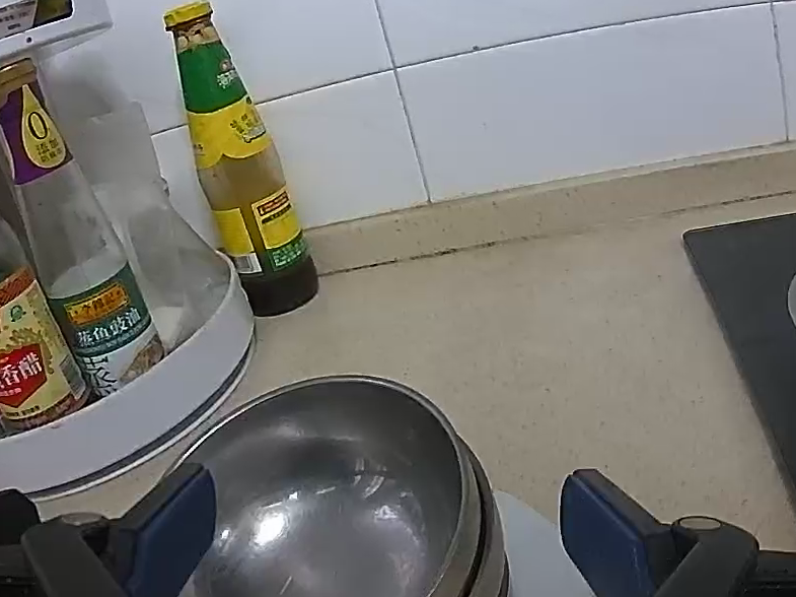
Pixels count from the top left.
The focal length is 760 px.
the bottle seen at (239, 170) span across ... 6 cm
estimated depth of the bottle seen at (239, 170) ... 58 cm
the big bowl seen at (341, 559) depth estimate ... 22 cm
